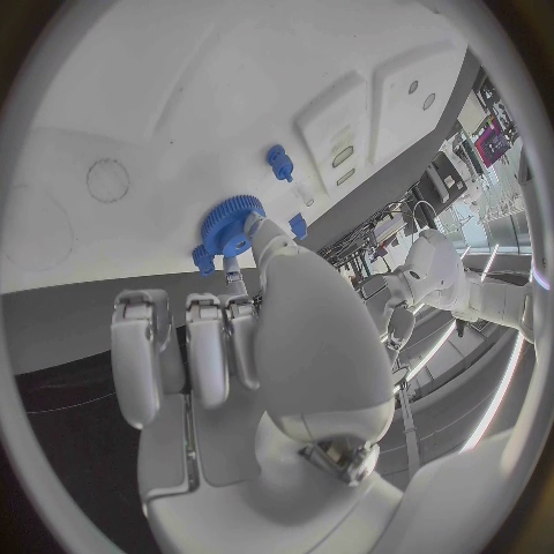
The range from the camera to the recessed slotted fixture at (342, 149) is 10.8 cm.
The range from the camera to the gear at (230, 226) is 12.0 cm.
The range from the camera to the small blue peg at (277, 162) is 9.2 cm.
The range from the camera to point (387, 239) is 76.8 cm.
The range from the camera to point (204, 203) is 10.2 cm.
